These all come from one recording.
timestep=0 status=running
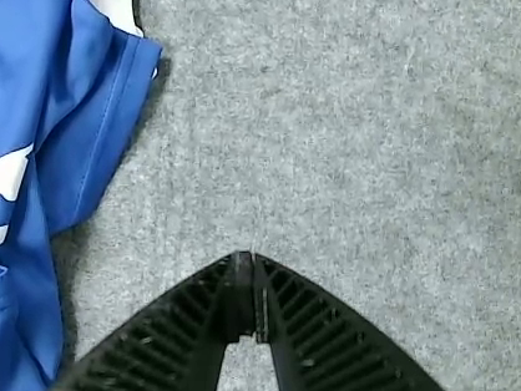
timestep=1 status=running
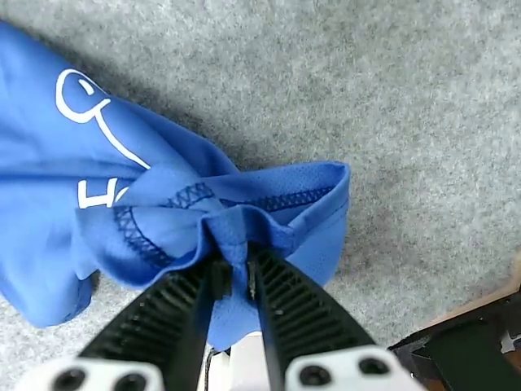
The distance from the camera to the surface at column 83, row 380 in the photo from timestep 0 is 9cm.
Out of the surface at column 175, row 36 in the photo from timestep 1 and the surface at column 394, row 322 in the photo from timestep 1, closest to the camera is the surface at column 175, row 36 in the photo from timestep 1.
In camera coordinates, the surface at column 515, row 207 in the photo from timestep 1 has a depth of 22cm.
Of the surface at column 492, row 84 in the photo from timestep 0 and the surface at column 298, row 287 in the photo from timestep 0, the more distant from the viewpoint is the surface at column 492, row 84 in the photo from timestep 0.
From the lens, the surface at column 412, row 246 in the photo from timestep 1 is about 22cm away.
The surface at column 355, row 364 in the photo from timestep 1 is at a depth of 7cm.
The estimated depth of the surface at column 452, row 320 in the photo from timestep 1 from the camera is 23cm.
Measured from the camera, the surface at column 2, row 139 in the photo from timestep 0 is 27cm away.
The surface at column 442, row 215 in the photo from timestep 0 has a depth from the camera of 29cm.
